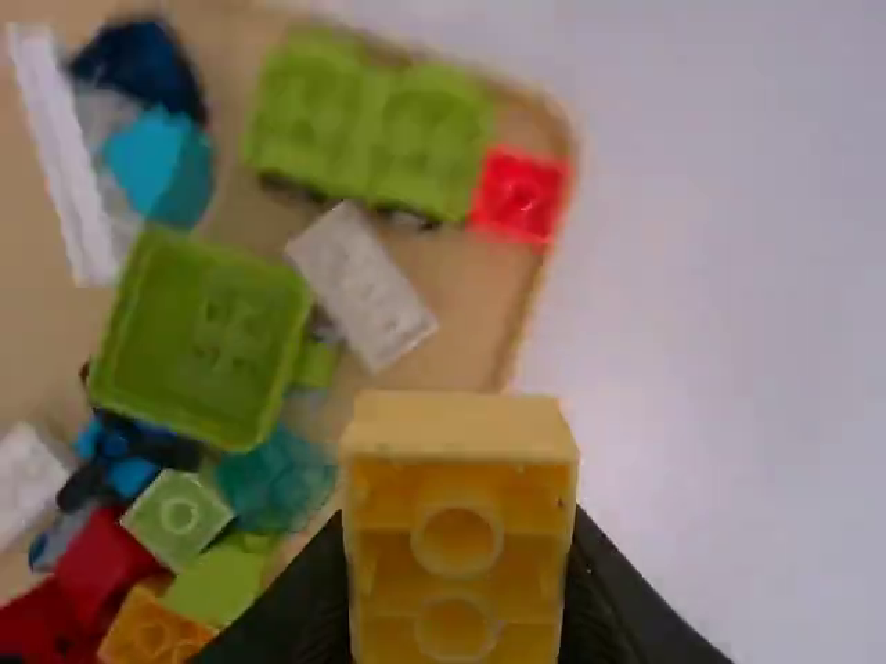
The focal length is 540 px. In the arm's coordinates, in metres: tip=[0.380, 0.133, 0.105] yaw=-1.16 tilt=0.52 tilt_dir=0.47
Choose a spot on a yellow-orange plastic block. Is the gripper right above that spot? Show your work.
Yellow-orange plastic block: pixel (457, 520)
Where the gripper would land: (457, 533)
Error right in the image ≈ 0.001 m
Error up in the image ≈ 0.007 m
Image right, in the arm's axes = (cos(yaw), sin(yaw)) = (cos(-1.16), sin(-1.16)) = (0.399, -0.917)
Image up, in the arm's axes = (-sin(yaw), cos(yaw)) = (0.917, 0.399)
Move = error right × image right + error up × image up = 0.001 × (0.399, -0.917) + 0.007 × (0.917, 0.399) = (0.007, 0.002) m
New position = tip + move = (0.380, 0.133) + (0.007, 0.002) = (0.387, 0.135) m
Length of the move = √(0.007² + 0.002²) = 0.007 m
Lined up (within 0.02 m)? 0.007 < 0.02, so yes
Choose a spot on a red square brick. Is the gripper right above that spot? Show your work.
Red square brick: pixel (521, 197)
Where the gripper would land: (457, 533)
Error right in the image ≈ 0.022 m
Error up in the image ≈ 0.096 m
Image right, in the arm's axes = (cos(yaw), sin(yaw)) = (cos(-1.16), sin(-1.16)) = (0.399, -0.917)
Image up, in the arm's axes = (-sin(yaw), cos(yaw)) = (0.917, 0.399)
Move = error right × image right + error up × image up = 0.022 × (0.399, -0.917) + 0.096 × (0.917, 0.399) = (0.097, 0.018) m
New position = tip + move = (0.380, 0.133) + (0.097, 0.018) = (0.477, 0.151) m
Length of the move = √(0.097² + 0.018²) = 0.099 m
Lined up (within 0.02 m)? 0.099 ≥ 0.02, so no
